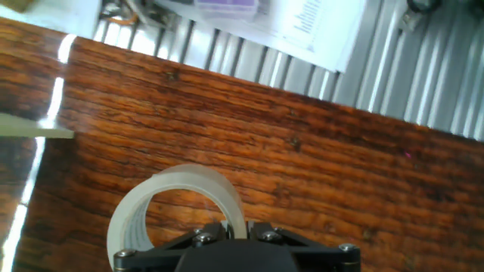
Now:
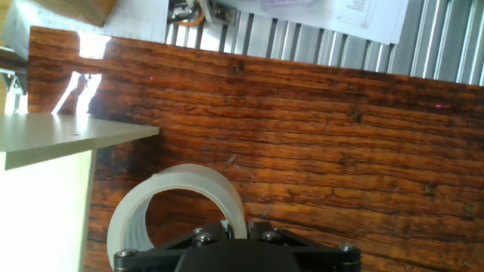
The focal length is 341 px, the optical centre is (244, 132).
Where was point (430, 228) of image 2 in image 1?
out of view
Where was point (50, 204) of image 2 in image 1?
out of view
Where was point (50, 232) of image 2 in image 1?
out of view
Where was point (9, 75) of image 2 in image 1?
out of view
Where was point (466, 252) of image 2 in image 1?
out of view
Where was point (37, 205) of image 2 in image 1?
out of view
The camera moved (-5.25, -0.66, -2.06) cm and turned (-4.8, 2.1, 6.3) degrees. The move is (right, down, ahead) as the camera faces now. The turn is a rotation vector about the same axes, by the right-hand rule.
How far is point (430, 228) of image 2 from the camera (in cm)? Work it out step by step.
In image 1: out of view, so can't triangulate
Depth by eye ~ 58.4 cm
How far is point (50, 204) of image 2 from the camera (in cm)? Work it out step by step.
In image 1: out of view, so can't triangulate
Depth by eye ~ 31.6 cm
